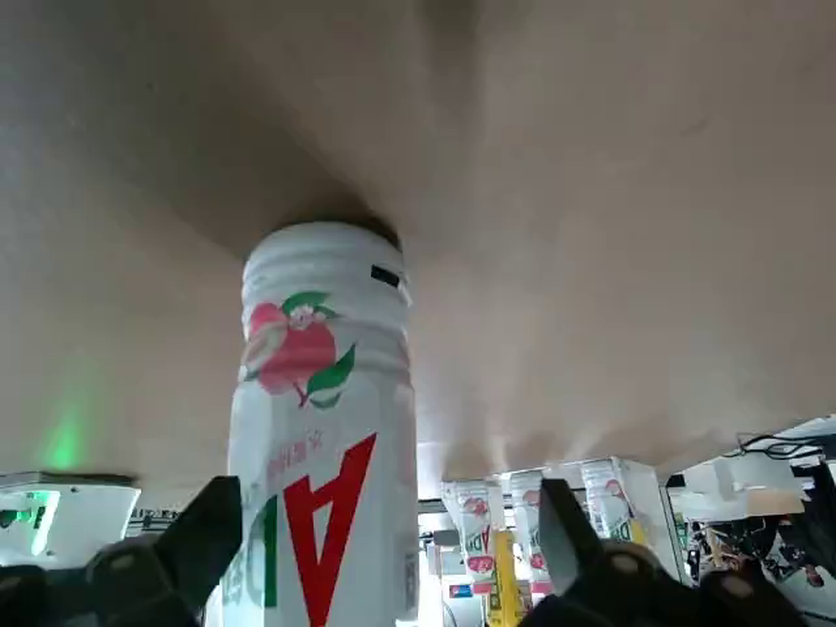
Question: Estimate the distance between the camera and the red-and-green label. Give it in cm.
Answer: Roughly 15.0 centimeters

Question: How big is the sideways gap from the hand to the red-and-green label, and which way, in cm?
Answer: 2.1 centimeters to the left

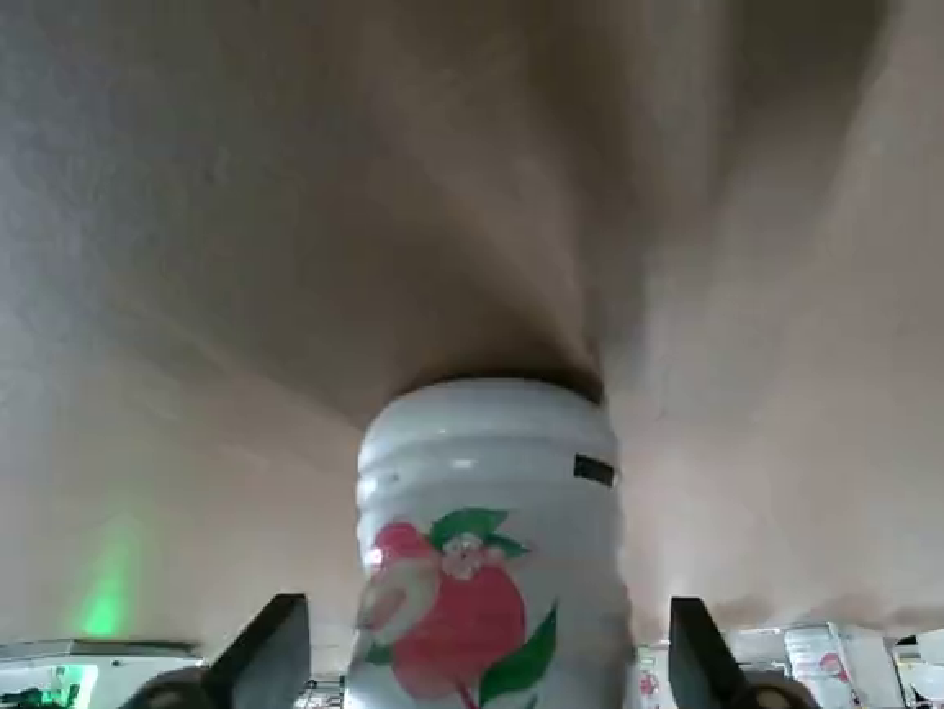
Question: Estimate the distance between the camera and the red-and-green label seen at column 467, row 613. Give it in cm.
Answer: Roughly 11.7 centimeters

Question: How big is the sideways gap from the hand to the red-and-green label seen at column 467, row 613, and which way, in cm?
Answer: 0.2 centimeters to the left

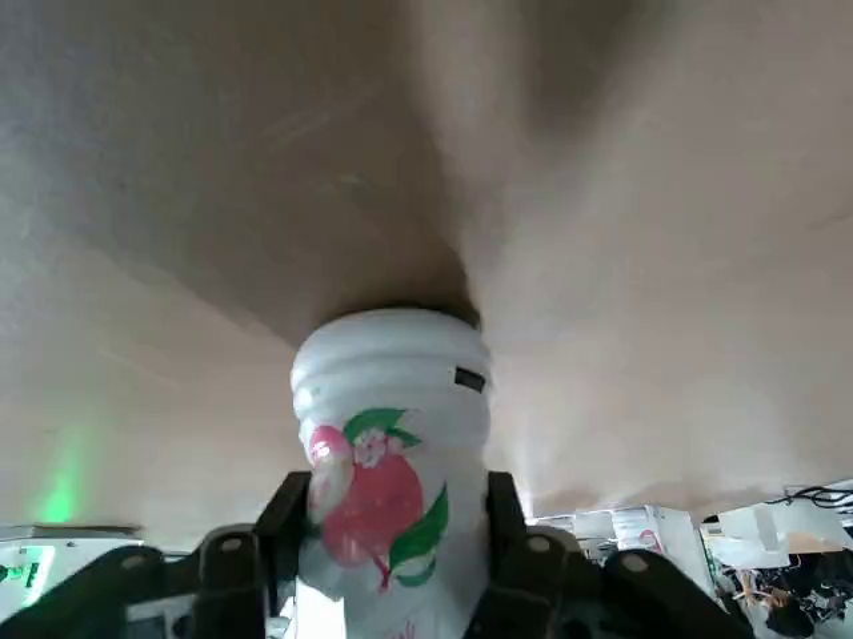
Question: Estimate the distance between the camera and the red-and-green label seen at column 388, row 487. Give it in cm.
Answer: Roughly 12.2 centimeters

